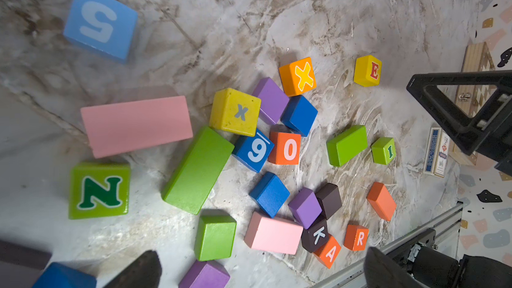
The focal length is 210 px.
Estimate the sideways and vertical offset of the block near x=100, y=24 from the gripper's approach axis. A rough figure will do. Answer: 9 cm to the left, then 9 cm up
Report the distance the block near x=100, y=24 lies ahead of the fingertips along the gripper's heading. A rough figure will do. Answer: Around 7 cm
